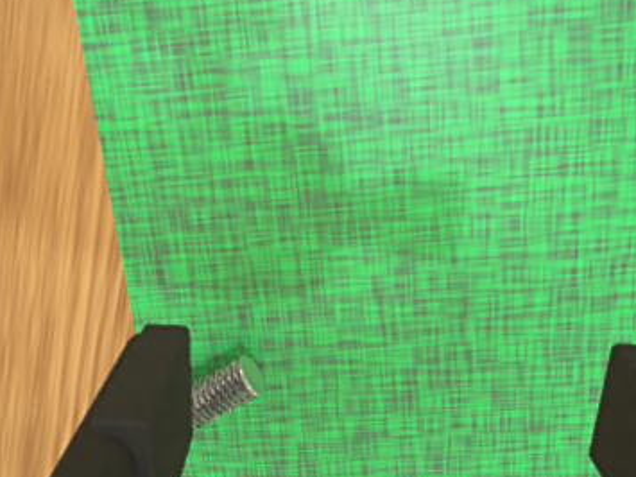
Of point <217, 431> and point <253, 97>, the one in front from the camera's view is point <253, 97>.
From the lens, point <278, 311> is about twenty-two centimetres away.
Looking through the camera, point <495, 135> is about twenty centimetres away.
Point <129, 115> is at a depth of twenty centimetres.
The z-distance from the camera to point <602, 149> is twenty centimetres.
The range from the camera to point <18, 350> is twenty-three centimetres.
The distance separating point <253, 97> and point <602, 149> is roughly twelve centimetres.
